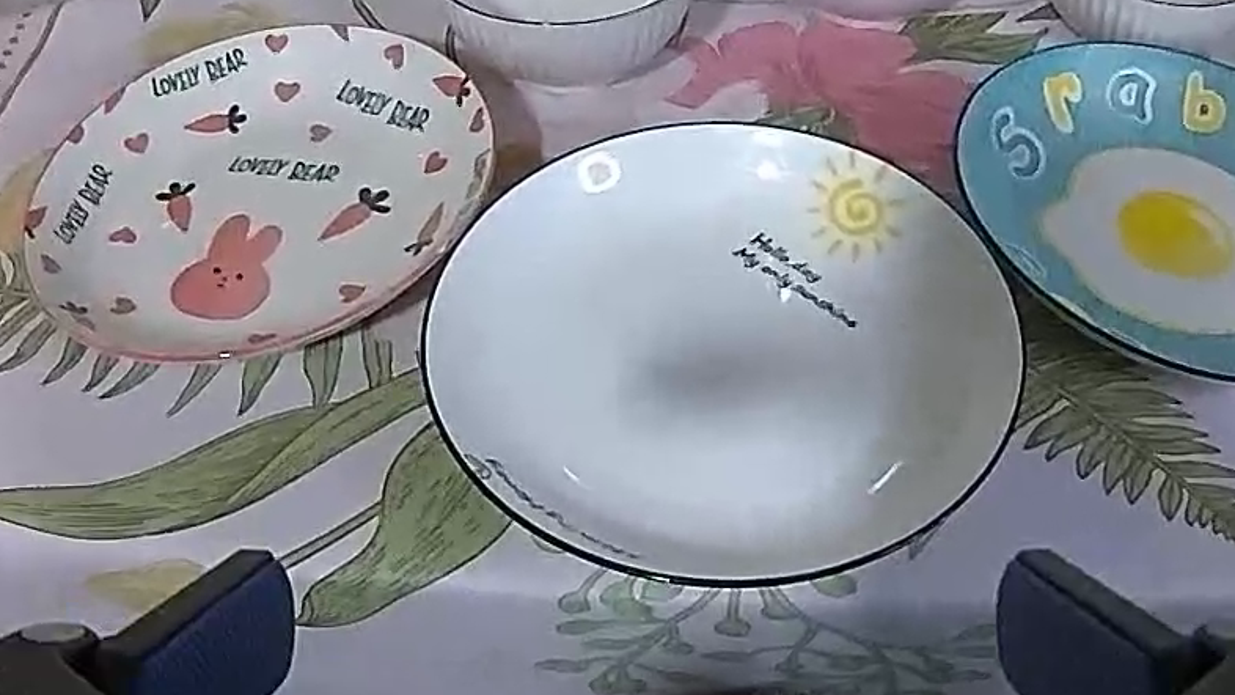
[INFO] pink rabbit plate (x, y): 263,189
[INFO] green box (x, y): green box not found
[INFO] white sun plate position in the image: 723,346
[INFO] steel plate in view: no
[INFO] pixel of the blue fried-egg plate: 1179,209
